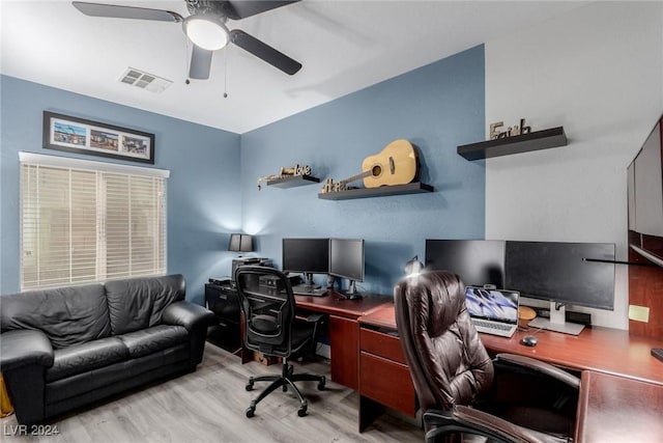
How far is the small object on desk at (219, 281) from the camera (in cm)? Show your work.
Endpoints: (208, 282), (231, 281)
Real span ~ 28.3 cm
Apparent span = sqrt((231 - 208)**2 + (282 - 281)**2) = 23 px
Focal length ~ 300 px
Depth = focal length * real span / apparent span = 300 * 28.3 / 23 = 369.1 cm
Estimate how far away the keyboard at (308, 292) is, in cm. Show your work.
Endpoints: (292, 290), (327, 292)
Real span ~ 33.5 cm
Apparent span = sqrt((327 - 292)**2 + (292 - 290)**2) = 35 px
Depth = focal length * real span / apparent span = 300 * 33.5 / 35 = 287.1 cm
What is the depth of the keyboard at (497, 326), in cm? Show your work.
Endpoints: (471, 319), (517, 327)
Real span ~ 27.3 cm
Apparent span = sqrt((517 - 471)**2 + (327 - 319)**2) = 47 px
Depth = focal length * real span / apparent span = 300 * 27.3 / 47 = 174.3 cm
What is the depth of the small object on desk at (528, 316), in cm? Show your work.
Endpoints: (524, 305), (524, 328)
Real span ~ 14.6 cm
Apparent span = 328 - 305 = 23 px
Depth = focal length * real span / apparent span = 300 * 14.6 / 23 = 190.4 cm
